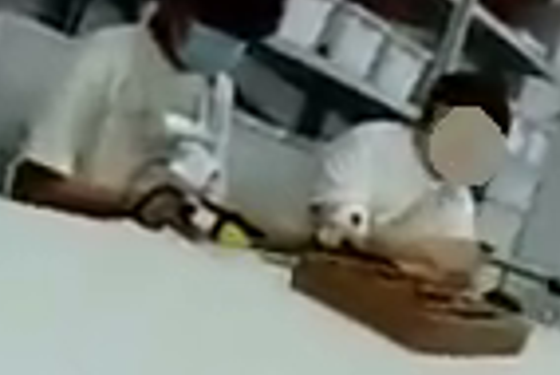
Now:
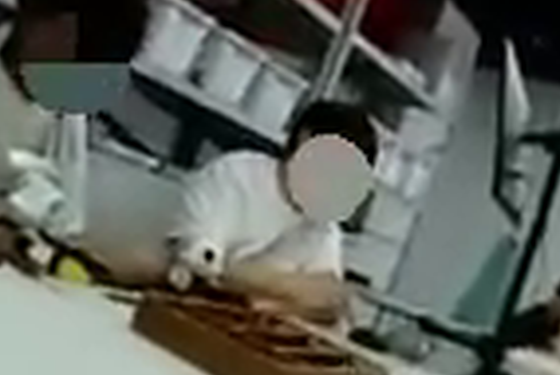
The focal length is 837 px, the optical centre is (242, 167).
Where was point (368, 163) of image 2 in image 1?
[502, 132]
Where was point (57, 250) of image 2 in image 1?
[218, 215]
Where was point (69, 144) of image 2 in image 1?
[218, 112]
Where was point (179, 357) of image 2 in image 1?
[338, 311]
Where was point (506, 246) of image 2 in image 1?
out of view
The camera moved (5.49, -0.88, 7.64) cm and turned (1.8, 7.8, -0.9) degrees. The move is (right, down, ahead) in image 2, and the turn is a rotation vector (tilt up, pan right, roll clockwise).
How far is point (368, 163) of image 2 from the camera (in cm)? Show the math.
Match in image 1: (502, 132)
Lens distortion: too large to triangulate
Estimated depth ≈ 200.9 cm
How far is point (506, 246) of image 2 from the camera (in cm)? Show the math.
Match in image 1: out of view, so can't triangulate
Estimated depth ≈ 197.5 cm
